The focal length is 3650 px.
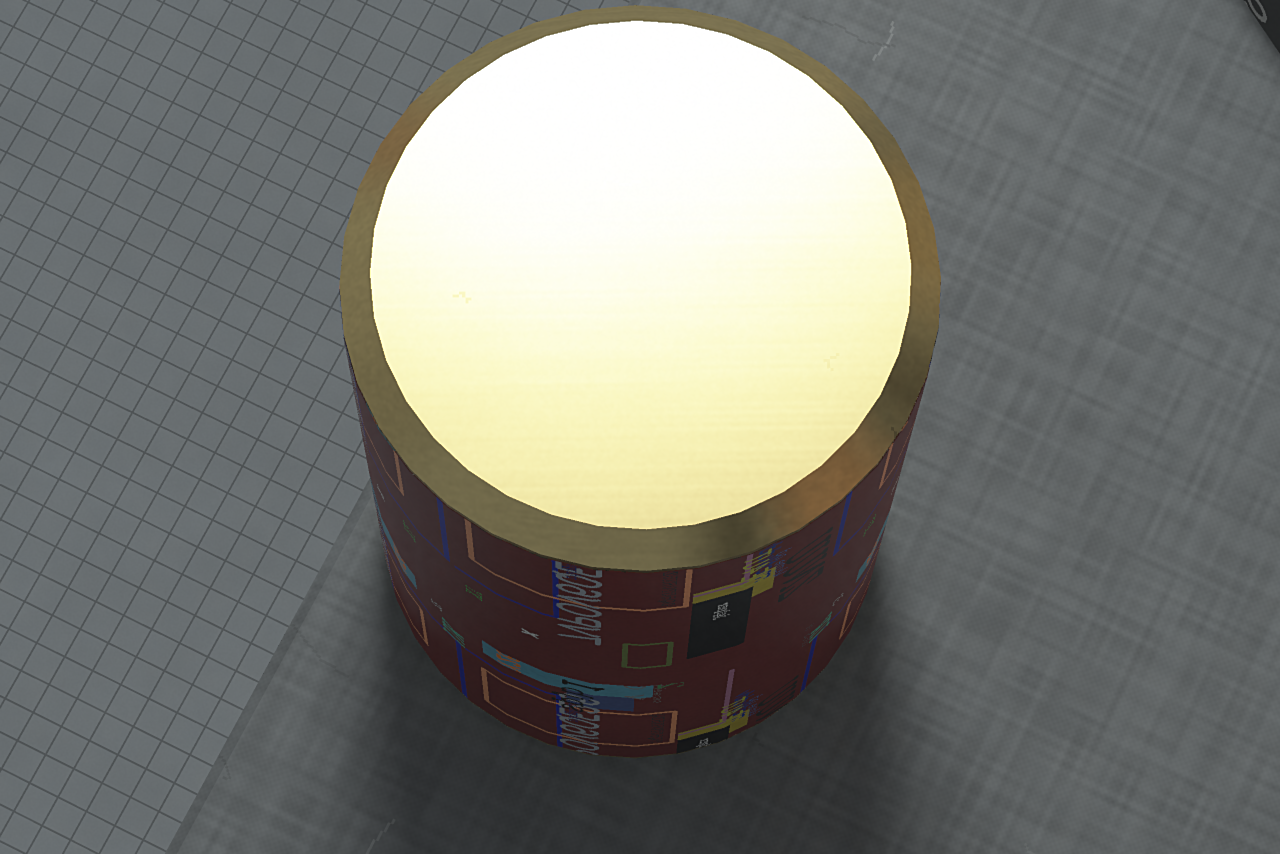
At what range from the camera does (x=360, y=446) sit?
4.313ft

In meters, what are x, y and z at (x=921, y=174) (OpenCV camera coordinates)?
(0.044, -0.039, 0.568)

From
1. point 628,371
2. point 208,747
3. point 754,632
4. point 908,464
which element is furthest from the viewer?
point 208,747

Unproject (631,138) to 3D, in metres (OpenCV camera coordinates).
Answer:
(-0.001, -0.036, 0.450)

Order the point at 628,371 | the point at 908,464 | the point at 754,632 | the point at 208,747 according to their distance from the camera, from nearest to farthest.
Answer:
the point at 628,371 < the point at 754,632 < the point at 908,464 < the point at 208,747

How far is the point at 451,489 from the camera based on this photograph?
439 mm

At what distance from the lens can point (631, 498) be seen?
1.430ft

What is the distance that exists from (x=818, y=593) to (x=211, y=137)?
35.36 inches

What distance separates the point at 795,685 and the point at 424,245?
4.44 inches

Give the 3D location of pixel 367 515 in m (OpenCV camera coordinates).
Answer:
(-0.041, 0.013, 0.549)

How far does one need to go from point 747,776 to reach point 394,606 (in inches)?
2.30

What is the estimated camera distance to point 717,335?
0.442 metres

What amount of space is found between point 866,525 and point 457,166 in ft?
0.237

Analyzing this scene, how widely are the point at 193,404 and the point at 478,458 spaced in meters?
0.893

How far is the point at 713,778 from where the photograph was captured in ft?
1.765

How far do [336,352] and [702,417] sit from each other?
0.894 metres

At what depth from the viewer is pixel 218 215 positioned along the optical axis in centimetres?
134.1

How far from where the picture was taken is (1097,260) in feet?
1.850

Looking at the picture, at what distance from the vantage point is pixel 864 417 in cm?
44.0

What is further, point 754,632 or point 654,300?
point 754,632

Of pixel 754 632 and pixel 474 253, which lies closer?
pixel 474 253

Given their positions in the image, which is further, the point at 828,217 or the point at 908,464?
the point at 908,464

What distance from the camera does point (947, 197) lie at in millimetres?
567
